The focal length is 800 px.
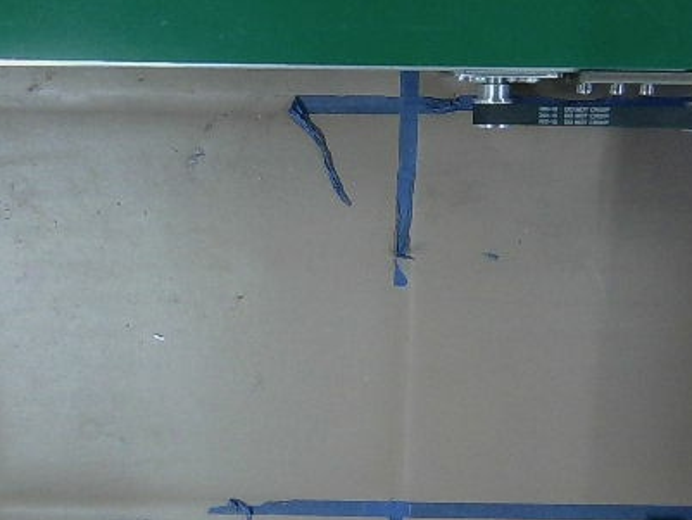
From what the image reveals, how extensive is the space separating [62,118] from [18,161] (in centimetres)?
3.6

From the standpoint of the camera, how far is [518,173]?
44.5 centimetres

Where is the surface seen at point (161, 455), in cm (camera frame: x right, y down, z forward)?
(-11.1, 11.7, 48.0)

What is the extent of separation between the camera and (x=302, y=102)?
0.44 m

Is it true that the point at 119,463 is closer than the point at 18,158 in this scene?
No

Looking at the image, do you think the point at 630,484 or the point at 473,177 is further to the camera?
the point at 630,484

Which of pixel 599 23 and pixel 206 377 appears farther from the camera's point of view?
pixel 206 377

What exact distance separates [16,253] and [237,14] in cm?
19.9

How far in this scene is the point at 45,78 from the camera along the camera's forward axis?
436mm

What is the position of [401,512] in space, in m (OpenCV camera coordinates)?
(0.033, 0.152, 0.485)

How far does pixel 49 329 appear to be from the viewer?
46.5 cm

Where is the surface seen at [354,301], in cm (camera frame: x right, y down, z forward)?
(0.5, 2.4, 46.0)

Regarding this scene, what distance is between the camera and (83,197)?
449mm

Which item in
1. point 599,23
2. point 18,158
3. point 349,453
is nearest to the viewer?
point 599,23

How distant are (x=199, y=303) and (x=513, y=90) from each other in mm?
211

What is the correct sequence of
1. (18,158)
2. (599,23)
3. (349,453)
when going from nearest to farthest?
(599,23), (18,158), (349,453)

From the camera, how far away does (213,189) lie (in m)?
0.45

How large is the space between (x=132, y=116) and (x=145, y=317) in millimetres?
115

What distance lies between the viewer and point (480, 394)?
0.47 m

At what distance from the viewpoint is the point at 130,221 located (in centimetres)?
45.2

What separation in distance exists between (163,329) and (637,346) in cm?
27.5

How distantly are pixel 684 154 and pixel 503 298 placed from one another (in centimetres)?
12.7

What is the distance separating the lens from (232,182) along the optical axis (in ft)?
1.47
